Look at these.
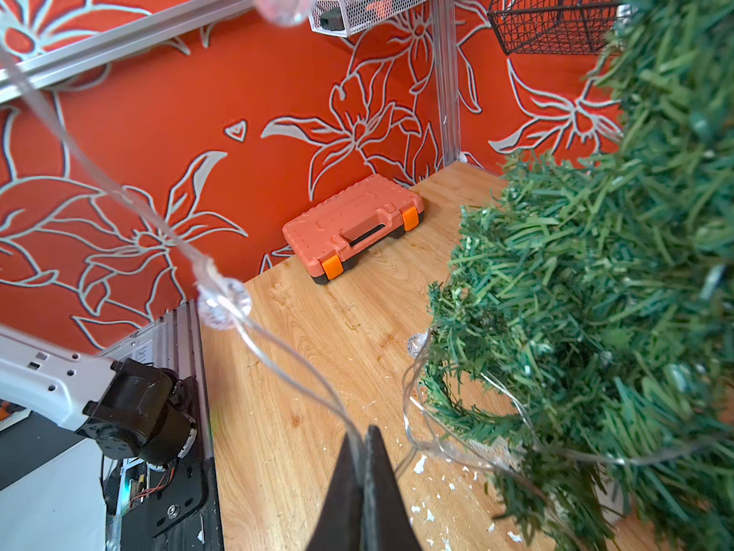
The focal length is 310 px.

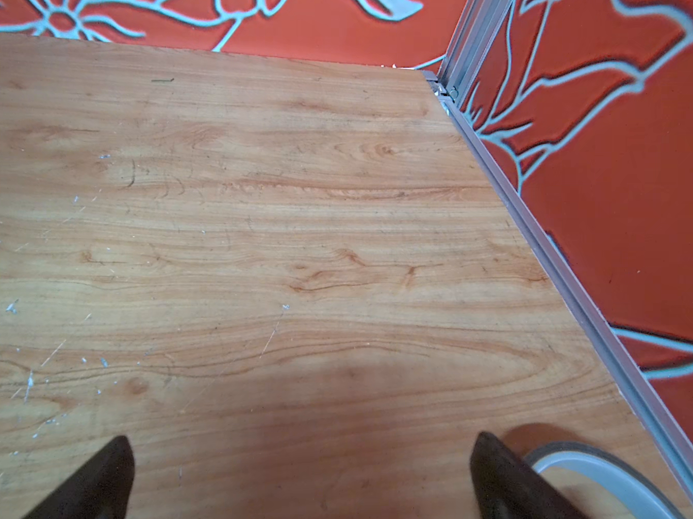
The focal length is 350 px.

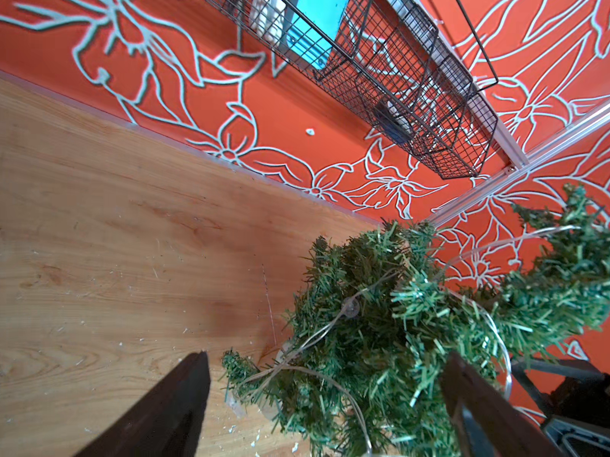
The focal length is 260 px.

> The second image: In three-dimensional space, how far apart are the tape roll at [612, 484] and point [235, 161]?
11.0 inches
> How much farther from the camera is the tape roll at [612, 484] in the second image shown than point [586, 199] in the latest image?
1.7 inches
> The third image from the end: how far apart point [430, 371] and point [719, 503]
5.4 inches
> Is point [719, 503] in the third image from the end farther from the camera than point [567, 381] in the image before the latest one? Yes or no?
no
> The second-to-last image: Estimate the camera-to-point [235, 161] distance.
10.3 inches
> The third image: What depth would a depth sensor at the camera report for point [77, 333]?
11.3 inches
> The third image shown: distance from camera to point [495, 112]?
20.7 inches
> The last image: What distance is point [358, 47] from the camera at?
15.8 inches
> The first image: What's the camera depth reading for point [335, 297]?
22.6 inches
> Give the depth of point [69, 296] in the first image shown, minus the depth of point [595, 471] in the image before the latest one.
15.7 inches
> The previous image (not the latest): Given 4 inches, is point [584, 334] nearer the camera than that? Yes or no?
no
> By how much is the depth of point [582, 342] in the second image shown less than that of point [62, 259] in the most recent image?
2.9 inches
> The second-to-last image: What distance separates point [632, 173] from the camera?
11.3 inches
